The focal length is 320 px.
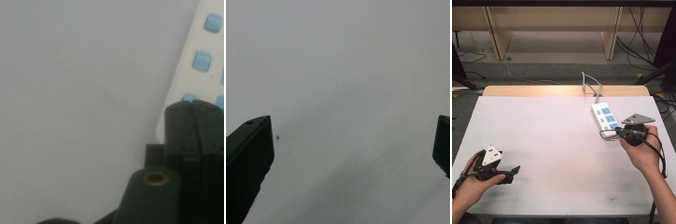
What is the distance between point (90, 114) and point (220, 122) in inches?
5.70

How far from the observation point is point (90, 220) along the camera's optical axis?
0.624 feet

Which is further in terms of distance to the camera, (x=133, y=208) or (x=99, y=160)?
(x=99, y=160)

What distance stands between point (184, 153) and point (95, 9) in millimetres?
235

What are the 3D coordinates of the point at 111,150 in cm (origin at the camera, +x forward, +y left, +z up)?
(21.3, 0.0, -2.6)

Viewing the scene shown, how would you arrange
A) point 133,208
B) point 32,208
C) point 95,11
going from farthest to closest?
point 95,11
point 32,208
point 133,208

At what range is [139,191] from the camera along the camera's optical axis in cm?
6.7

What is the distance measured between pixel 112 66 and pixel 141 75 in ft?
0.079

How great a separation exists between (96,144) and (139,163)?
0.101 ft

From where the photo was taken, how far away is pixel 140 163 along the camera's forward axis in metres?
0.208

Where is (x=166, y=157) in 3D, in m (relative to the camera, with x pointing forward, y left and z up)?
(0.079, -0.014, -0.012)

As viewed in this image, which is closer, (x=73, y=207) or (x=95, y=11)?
(x=73, y=207)

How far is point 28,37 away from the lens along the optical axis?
266 mm

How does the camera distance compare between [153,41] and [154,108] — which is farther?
[153,41]

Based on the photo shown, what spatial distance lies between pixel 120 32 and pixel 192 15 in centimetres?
7.3

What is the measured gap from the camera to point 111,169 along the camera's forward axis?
20.6 centimetres

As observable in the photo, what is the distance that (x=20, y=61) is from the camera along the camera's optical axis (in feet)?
0.828

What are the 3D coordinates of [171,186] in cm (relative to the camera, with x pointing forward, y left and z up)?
(6.7, -1.3, -1.6)

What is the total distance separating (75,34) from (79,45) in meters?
0.013

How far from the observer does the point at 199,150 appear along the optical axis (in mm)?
79

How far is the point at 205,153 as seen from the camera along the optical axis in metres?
0.076

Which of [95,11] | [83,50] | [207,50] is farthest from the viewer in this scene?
[95,11]

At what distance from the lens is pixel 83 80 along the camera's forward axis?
244 millimetres
